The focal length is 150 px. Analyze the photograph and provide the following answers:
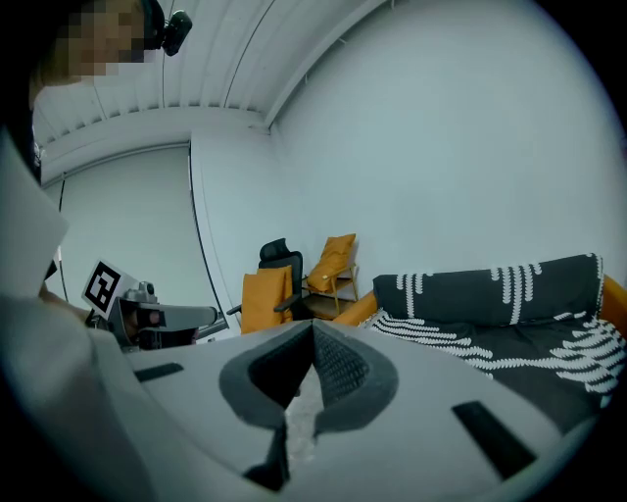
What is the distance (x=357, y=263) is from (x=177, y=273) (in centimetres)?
160.6

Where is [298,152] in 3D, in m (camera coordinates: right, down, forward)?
(-0.159, -1.060, 1.463)

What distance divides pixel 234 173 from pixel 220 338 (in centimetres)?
166.2

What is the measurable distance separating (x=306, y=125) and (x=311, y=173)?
54.6 cm

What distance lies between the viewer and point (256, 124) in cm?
148.8

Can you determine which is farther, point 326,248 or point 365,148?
point 326,248

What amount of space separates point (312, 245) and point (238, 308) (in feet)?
3.14

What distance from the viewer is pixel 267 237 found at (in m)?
1.49

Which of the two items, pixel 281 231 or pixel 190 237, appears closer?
pixel 190 237

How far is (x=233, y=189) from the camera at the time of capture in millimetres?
1338

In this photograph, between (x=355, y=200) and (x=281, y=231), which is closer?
(x=355, y=200)

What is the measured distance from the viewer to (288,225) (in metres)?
1.63

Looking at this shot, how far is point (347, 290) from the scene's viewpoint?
4.430ft

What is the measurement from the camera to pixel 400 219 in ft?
2.89

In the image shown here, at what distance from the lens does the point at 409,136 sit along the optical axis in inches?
27.03

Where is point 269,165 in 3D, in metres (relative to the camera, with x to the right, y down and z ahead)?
(-0.511, -0.997, 1.599)

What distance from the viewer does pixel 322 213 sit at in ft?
4.60
